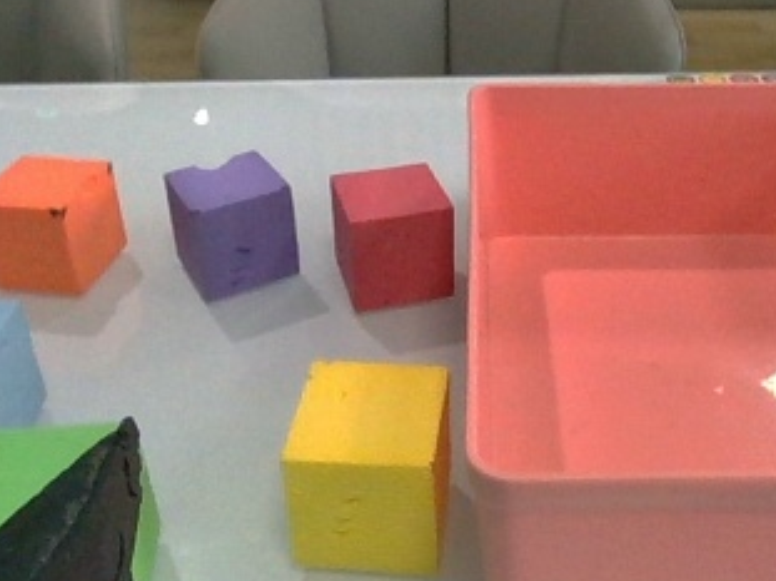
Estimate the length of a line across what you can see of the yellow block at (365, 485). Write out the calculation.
Real size ~ 8.6 cm
Endpoints: (365, 362), (365, 572)
Size in the image = 572 - 362 = 210 px
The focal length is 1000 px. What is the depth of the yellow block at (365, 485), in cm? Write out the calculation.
Depth = focal length * real size / size in the image = 1000 * 8.6 / 210 = 41.0 cm
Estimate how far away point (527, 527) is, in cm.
32.8
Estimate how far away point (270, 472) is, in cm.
46.6
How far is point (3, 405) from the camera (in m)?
0.46
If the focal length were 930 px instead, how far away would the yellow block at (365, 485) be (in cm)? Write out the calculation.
Depth = focal length * real size / size in the image = 930 * 8.6 / 210 = 38.1 cm
